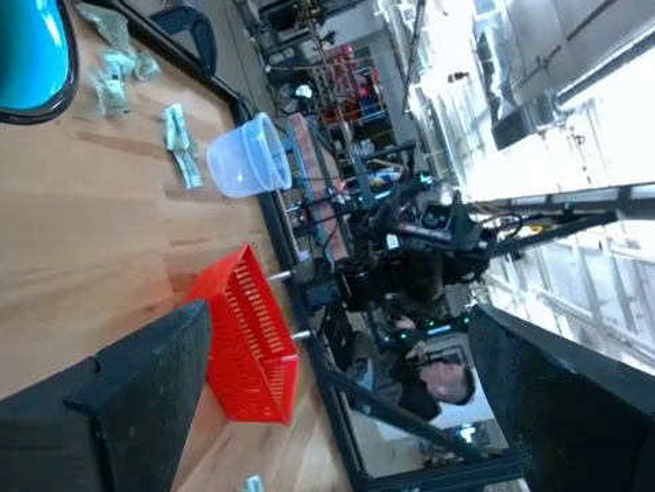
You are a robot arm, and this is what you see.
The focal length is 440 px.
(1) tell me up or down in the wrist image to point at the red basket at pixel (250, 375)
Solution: Down
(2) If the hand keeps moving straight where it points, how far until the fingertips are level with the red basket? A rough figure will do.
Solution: About 23 centimetres
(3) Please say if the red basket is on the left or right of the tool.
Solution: Left
